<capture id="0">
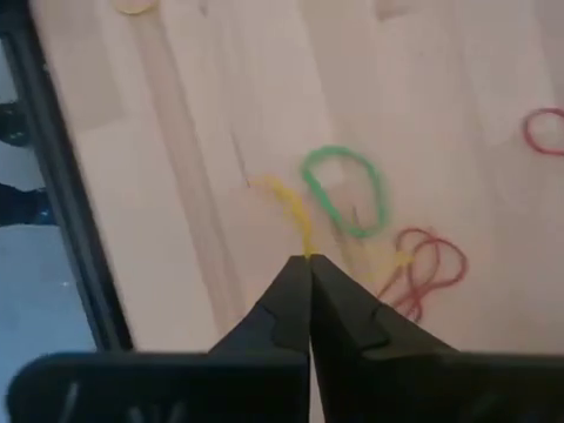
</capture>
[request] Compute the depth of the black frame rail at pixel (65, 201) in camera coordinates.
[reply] Maybe 0.273 m.
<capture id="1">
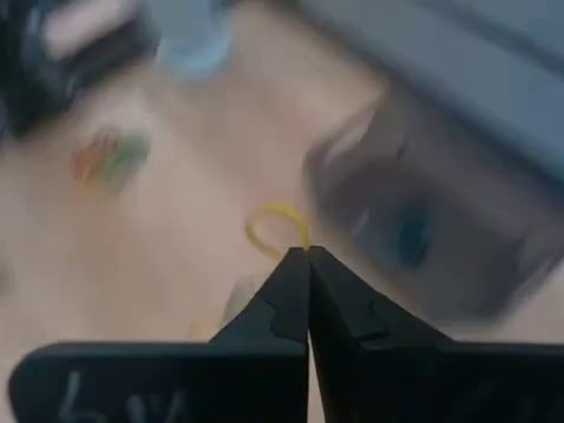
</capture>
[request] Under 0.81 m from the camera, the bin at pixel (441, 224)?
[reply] yes
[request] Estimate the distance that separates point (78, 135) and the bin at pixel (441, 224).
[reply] About 0.442 m apart.
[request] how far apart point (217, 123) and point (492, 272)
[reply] Around 0.338 m, point to point.
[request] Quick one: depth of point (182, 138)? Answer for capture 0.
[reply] It's 0.268 m away.
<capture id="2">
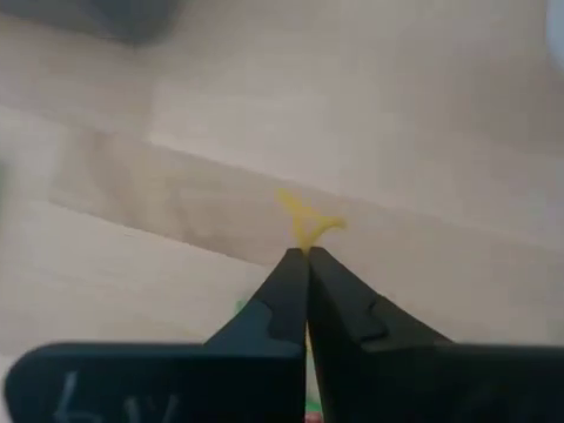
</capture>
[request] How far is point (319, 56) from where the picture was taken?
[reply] That's 0.206 m.
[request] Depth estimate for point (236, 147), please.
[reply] Estimated at 0.207 m.
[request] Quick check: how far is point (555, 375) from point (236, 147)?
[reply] Somewhere around 0.186 m.
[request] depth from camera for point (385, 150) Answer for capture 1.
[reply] 0.418 m from the camera.
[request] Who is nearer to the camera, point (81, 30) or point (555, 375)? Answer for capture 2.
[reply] The nearer one is point (555, 375).
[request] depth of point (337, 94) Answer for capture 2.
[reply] The depth is 0.205 m.
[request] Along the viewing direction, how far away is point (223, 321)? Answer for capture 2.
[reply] I'd estimate 0.208 m.
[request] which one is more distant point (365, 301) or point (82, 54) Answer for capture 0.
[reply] The more distant is point (82, 54).
